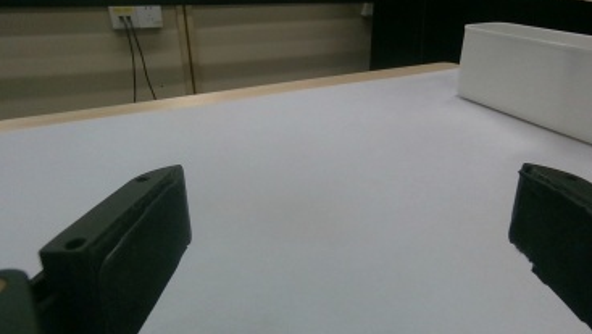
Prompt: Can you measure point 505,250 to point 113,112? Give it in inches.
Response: ~18.1in

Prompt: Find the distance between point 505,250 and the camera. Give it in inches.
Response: ~8.9in

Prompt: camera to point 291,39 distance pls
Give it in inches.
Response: ~65.4in

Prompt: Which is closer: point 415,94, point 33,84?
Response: point 415,94

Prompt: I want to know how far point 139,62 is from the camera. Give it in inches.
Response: ~53.8in

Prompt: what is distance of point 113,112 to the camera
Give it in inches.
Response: ~18.2in

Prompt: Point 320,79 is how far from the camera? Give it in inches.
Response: ~23.1in

